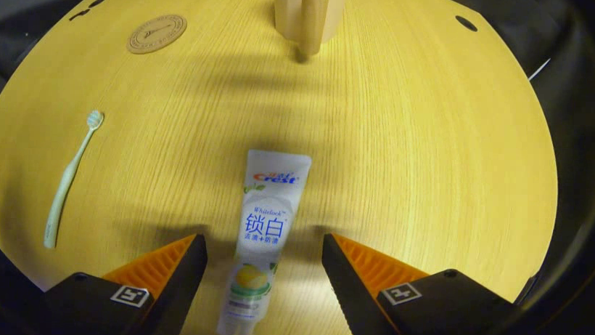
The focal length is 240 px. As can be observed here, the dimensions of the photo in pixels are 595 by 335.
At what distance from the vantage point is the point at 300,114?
0.646 ft

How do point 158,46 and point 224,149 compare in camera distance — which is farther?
point 158,46

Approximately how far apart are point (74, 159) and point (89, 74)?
0.483 feet

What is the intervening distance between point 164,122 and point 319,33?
0.168 meters

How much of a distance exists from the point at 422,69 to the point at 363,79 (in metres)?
0.094

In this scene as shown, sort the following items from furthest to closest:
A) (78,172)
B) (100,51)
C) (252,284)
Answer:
(100,51)
(78,172)
(252,284)

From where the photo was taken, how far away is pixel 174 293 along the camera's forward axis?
0.271 ft

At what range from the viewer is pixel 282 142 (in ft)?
0.614

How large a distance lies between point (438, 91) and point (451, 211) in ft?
0.494

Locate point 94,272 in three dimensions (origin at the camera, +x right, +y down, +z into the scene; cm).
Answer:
(-17.2, 12.0, 12.9)

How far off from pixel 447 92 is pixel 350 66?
128 mm

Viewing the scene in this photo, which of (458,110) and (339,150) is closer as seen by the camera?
(339,150)

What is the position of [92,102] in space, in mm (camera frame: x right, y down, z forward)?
(-232, -76, 179)

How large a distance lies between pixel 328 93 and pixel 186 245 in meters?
0.184

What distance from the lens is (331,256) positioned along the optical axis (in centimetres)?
13.7

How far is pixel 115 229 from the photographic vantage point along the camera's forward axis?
0.482ft

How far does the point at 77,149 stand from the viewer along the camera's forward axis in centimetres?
16.1

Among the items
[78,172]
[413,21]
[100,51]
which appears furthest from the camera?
[413,21]

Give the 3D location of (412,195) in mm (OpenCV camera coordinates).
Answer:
(100, 30, 184)

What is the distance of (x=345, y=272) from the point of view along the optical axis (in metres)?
0.114

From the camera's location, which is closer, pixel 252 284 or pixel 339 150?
pixel 252 284

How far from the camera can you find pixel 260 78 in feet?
0.675

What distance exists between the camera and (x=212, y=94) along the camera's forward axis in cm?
19.6
